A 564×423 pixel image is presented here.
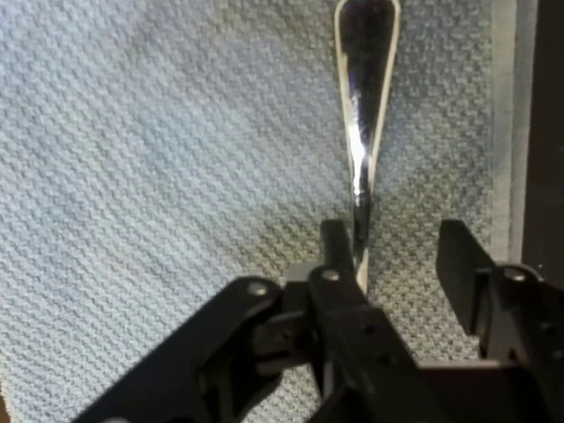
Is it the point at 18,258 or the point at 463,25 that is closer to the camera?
the point at 463,25

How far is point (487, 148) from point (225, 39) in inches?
3.83

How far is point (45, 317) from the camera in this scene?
0.205 m

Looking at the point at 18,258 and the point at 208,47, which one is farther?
the point at 18,258

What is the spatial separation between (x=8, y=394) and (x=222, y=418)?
15.8cm

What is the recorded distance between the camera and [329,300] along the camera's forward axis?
0.115 meters

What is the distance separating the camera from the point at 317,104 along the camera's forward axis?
17.1cm

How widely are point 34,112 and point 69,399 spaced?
120 millimetres

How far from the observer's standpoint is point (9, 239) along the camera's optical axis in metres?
0.196

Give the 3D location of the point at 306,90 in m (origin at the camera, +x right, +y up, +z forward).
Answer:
(0.009, 0.041, 0.170)

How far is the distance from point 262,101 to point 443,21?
65 millimetres

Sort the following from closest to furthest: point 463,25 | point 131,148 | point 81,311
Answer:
point 463,25 < point 131,148 < point 81,311

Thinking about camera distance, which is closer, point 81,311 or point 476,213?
point 476,213

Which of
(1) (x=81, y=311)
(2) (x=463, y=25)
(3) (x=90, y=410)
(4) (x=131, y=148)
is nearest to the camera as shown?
(3) (x=90, y=410)

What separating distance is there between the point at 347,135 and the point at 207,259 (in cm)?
7.1

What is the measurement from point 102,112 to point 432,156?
4.61 inches

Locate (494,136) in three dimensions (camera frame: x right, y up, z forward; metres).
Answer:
(0.073, 0.026, 0.169)

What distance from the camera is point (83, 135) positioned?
7.20 inches

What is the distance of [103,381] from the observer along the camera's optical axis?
21.3 centimetres

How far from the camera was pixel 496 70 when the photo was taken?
0.533 ft

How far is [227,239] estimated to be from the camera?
7.50 inches

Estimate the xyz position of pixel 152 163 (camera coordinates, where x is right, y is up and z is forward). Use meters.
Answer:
(-0.046, 0.017, 0.182)

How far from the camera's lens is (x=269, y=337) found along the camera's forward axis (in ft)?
0.383
